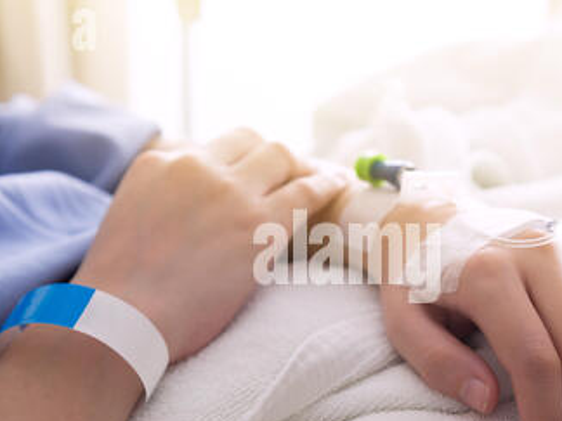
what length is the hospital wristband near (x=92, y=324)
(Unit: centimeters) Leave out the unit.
6.3

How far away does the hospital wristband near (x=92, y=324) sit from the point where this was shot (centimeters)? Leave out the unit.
33.8

